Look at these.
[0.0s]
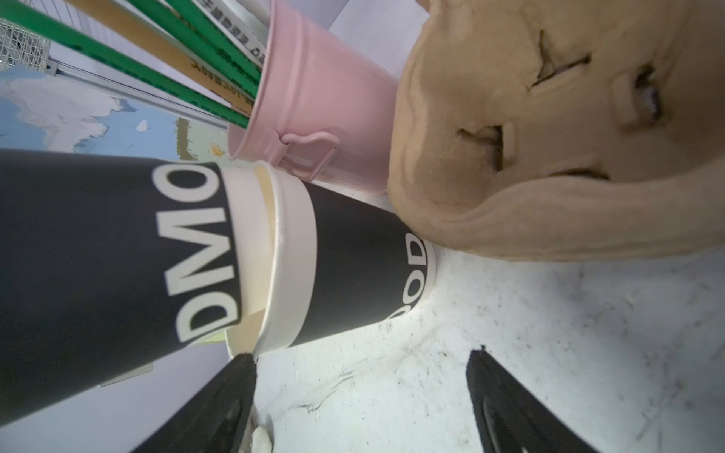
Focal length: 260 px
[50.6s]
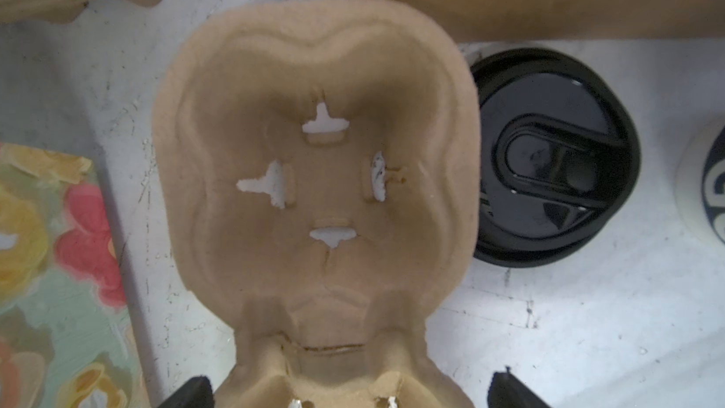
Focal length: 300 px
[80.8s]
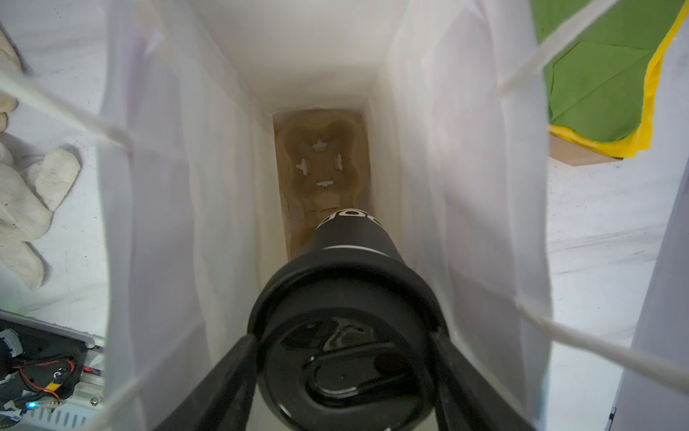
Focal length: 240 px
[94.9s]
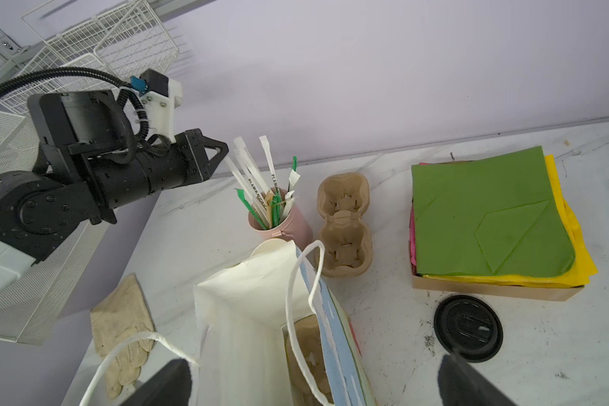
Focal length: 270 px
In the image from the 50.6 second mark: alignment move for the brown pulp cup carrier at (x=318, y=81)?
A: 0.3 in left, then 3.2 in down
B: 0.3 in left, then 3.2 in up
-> B: 0.3 in left, then 3.2 in up
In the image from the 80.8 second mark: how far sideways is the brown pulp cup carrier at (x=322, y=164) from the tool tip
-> 0.8 in left
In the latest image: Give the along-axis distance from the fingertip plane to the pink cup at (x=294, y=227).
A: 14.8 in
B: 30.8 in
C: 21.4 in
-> A: 14.8 in
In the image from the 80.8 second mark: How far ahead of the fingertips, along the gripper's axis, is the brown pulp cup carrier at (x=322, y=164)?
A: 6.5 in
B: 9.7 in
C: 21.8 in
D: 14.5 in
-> B: 9.7 in
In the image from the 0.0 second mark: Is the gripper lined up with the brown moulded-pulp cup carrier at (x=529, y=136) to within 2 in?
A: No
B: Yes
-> A: No
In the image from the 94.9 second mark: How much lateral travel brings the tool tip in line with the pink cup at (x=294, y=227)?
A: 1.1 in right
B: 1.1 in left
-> B: 1.1 in left
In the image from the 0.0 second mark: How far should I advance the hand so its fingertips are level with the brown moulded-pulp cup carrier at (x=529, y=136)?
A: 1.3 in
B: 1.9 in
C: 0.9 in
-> B: 1.9 in
